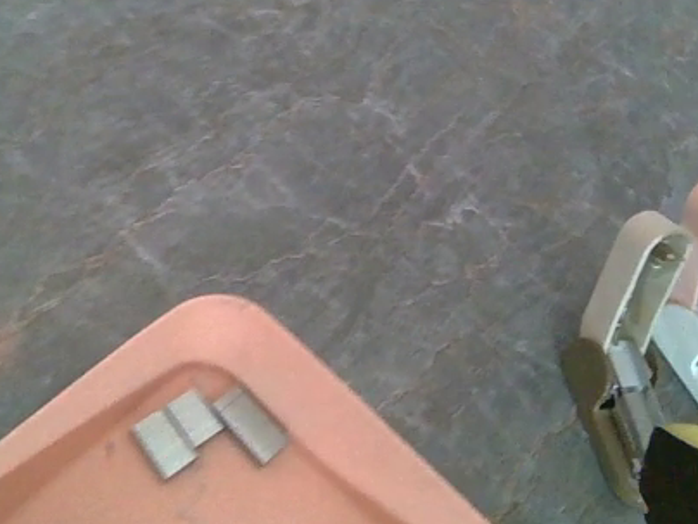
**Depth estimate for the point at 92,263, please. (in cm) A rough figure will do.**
25 cm.

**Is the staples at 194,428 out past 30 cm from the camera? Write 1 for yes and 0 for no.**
0

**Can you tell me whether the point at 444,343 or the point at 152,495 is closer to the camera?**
The point at 152,495.

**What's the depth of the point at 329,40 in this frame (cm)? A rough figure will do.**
36 cm.

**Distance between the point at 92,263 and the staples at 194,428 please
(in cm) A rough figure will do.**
7 cm.

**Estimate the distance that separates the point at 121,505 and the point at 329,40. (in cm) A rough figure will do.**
25 cm.

